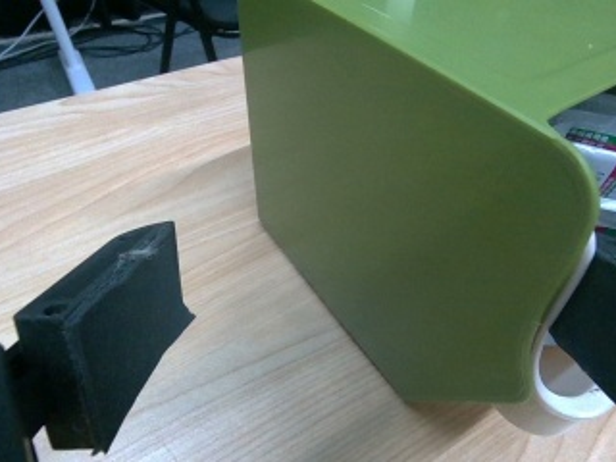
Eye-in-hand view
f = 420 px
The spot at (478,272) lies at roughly 10 centimetres from the camera.
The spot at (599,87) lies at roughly 8 centimetres from the camera.
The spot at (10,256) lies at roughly 21 centimetres from the camera.
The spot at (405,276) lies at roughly 13 centimetres from the camera.
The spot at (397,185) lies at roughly 11 centimetres from the camera.
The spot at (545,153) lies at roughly 7 centimetres from the camera.
